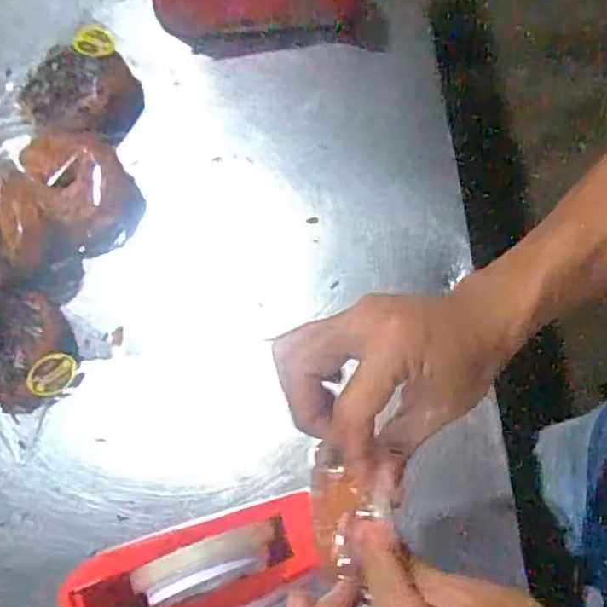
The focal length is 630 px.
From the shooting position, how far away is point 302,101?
629 millimetres

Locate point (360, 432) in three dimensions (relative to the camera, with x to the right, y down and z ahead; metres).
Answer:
(0.029, 0.065, 0.309)

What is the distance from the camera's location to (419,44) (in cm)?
62.0

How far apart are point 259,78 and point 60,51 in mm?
177

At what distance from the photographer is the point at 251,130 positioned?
63.2 cm

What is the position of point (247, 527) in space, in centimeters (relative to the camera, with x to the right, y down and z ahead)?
(-3.8, 15.6, 43.3)

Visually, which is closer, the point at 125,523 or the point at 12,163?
the point at 125,523

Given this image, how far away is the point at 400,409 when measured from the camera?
12.31 inches

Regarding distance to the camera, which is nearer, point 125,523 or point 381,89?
point 125,523

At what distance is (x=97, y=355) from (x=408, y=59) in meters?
0.406

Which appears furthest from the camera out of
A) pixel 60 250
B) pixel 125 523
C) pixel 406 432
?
pixel 60 250

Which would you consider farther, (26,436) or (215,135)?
(215,135)

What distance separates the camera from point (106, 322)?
1.907ft

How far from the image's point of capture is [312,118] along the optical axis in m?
0.622

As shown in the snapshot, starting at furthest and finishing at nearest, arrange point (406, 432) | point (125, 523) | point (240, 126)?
point (240, 126)
point (125, 523)
point (406, 432)

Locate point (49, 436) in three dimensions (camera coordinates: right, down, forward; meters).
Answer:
(-0.206, 0.111, 0.544)

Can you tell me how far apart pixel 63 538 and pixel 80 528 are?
0.014m

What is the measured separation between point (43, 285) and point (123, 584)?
0.276 m

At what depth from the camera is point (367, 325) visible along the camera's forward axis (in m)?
0.323

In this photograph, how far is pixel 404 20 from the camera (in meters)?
0.624

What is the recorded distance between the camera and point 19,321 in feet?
1.826

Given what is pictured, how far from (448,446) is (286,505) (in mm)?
171

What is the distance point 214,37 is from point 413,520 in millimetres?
539
